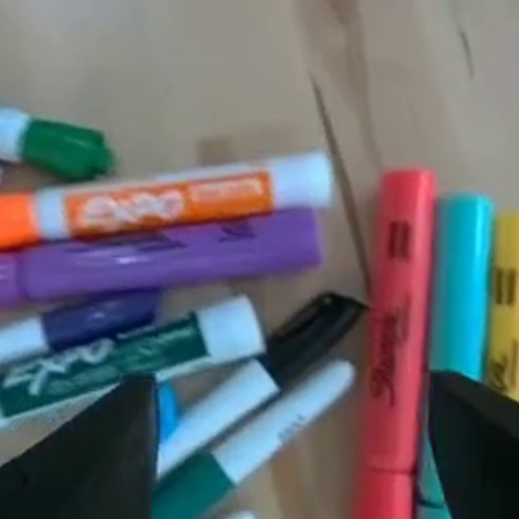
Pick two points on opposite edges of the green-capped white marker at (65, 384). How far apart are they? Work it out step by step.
Real span ≈ 1.6 cm
Edges: (56, 353), (71, 403)
Span in pixels = sqrt((71 - 56)^2 + (403 - 353)^2) = 52 px
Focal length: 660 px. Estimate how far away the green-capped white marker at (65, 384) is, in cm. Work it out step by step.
Distance from the camera = focal length * real span / span in pixels = 660 * 1.6 / 52 = 20.3 cm
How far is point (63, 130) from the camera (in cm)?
20.8
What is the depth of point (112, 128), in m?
0.224
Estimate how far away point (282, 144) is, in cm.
22.4
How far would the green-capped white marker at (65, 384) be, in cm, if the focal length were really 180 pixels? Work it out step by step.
Distance from the camera = focal length * real span / span in pixels = 180 * 1.6 / 52 = 5.5 cm
